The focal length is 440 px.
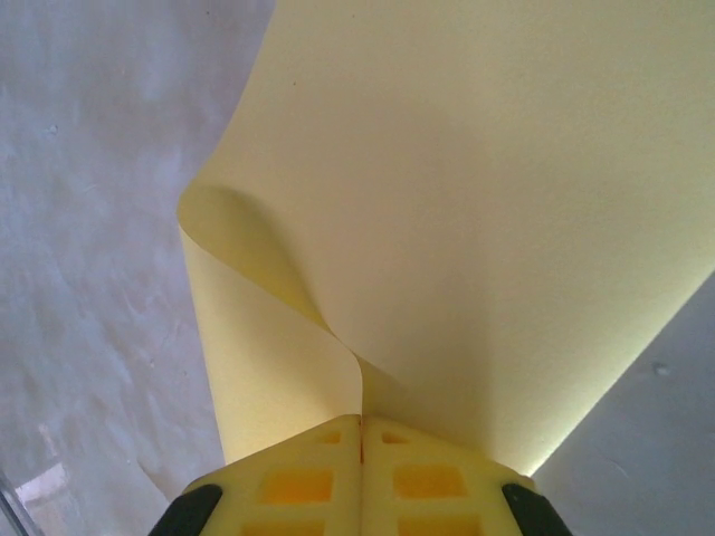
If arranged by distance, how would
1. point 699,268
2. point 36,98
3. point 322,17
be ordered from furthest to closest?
point 36,98 > point 322,17 > point 699,268

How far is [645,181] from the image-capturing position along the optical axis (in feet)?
0.205

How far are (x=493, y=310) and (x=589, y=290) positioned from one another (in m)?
0.016

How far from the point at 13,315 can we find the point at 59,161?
8.2cm

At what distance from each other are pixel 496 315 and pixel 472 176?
2.4 cm

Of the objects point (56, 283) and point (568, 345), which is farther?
point (56, 283)

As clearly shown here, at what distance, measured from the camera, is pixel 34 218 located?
0.173m

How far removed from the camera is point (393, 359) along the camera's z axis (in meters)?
0.088

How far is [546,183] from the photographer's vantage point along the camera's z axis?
70mm

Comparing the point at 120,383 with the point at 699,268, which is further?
the point at 120,383

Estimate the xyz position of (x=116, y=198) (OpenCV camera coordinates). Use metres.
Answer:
(-0.077, -0.024, 0.140)

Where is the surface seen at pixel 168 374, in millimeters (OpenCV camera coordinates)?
(-58, 31, 133)

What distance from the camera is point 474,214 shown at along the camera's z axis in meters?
0.076

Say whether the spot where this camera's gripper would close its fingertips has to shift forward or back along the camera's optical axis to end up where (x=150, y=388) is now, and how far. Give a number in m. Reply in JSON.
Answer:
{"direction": "forward", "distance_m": 0.045}

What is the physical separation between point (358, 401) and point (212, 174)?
6.7 centimetres

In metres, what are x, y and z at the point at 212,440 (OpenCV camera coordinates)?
(-0.041, 0.048, 0.124)

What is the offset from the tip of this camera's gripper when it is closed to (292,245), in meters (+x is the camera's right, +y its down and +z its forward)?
(-0.015, -0.042, 0.006)

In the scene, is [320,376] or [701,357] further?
[320,376]

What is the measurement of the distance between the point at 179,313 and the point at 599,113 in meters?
0.113

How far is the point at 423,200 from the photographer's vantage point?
3.20 inches

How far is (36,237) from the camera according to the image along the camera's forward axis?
0.570 ft

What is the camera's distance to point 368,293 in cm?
9.0

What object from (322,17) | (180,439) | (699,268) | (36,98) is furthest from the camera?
(36,98)

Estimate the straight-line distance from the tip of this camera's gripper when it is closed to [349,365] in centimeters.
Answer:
1.6

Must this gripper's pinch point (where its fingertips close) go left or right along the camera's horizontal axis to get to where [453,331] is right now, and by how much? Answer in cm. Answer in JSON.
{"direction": "right", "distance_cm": 1.7}

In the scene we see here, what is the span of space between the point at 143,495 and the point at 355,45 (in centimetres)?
15.3

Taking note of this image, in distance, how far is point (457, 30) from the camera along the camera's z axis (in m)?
0.075
